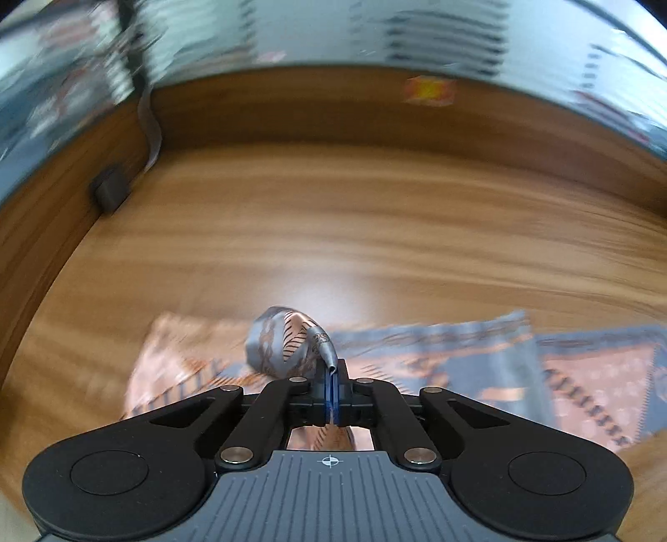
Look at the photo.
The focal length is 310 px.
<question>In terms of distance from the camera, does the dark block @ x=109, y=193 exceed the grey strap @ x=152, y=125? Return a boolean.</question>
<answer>false</answer>
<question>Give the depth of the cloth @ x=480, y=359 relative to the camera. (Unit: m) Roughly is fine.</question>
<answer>0.24m</answer>
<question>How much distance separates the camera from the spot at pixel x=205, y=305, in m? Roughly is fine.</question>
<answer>0.29m</answer>
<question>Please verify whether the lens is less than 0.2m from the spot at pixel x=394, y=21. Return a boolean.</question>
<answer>false</answer>
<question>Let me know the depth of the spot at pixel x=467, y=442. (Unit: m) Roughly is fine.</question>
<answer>0.06m</answer>
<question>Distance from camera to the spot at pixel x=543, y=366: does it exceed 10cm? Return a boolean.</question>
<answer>true</answer>
